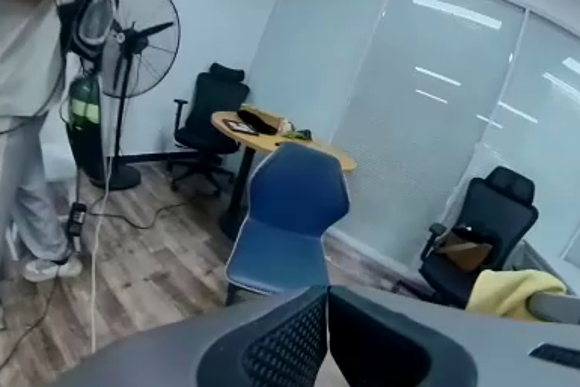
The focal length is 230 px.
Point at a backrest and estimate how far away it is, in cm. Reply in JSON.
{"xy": [299, 190], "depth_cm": 97.9}
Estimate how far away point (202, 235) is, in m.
1.336
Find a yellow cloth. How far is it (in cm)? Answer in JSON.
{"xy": [499, 294], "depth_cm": 18.1}
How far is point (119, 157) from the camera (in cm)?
155.5
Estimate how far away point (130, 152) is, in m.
1.632
